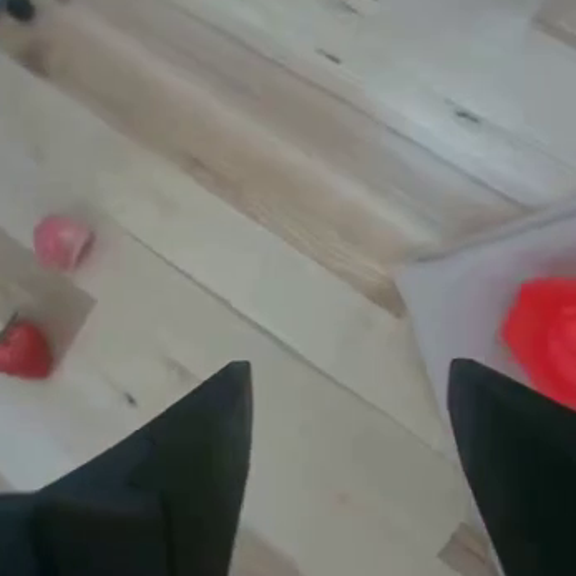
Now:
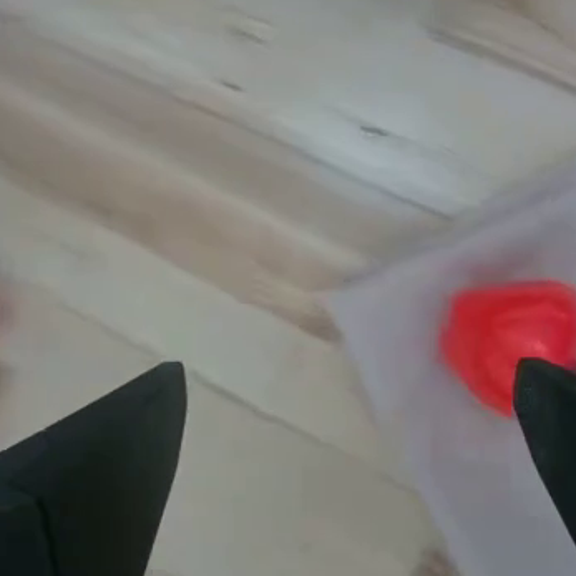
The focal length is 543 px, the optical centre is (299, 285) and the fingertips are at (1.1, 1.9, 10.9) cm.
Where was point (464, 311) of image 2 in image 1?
[531, 300]
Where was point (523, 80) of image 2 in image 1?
out of view
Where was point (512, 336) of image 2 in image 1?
out of view
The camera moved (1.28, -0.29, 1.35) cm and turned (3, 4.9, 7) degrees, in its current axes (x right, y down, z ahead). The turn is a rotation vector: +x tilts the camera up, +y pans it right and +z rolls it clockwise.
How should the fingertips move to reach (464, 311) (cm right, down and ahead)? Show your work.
In image 1: (531, 300)
Lens distortion: small, but there's too little parallax to triangulate reliably
Estimated depth ≈ 22.6 cm
Right of the camera = (x - centre x) × depth / focal length = (464 - 299) × 22.6 / 543 = 6.9 cm
Down from the camera = (y - centre y) × depth / focal length = (311 - 285) × 22.6 / 543 = 1.1 cm
From the fingertips = (right, down, depth) - fingertips = (6.9, 1.1, 22.6) - (1.1, 1.9, 10.9) = (5.8, -0.8, 11.7) cm
Between the fingers? no
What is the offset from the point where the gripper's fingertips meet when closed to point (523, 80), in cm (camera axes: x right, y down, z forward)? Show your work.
In image 1: out of view, so can't triangulate
Estimated depth ≈ 25.7 cm
Right of the camera = (x - centre x) × depth / focal length = (523 - 299) × 25.7 / 543 = 10.6 cm
Down from the camera = (y - centre y) × depth / focal length = (80 - 285) × 25.7 / 543 = -9.7 cm
From the fingertips = (right, down, depth) - fingertips = (10.6, -9.7, 25.7) - (1.1, 1.9, 10.9) = (9.5, -11.6, 14.8) cm
Between the fingers? no
